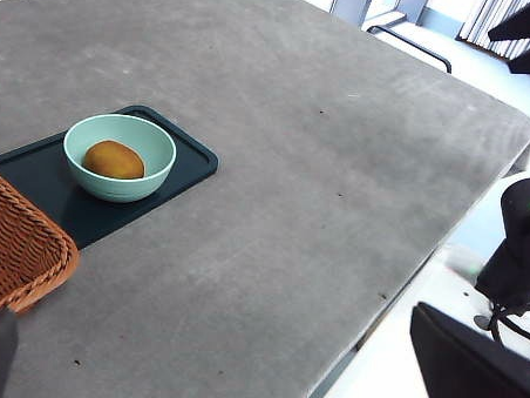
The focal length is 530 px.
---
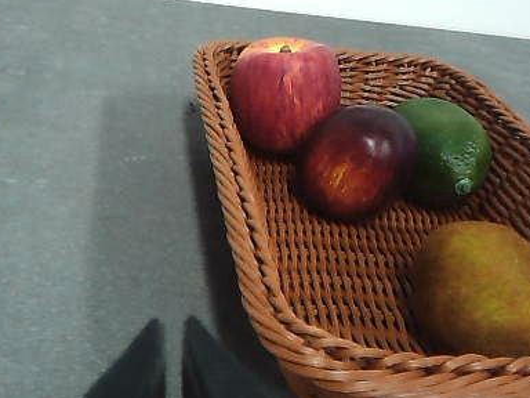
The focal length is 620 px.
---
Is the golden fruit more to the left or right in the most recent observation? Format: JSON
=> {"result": "right"}
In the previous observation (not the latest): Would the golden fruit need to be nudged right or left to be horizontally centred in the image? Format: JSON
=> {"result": "right"}
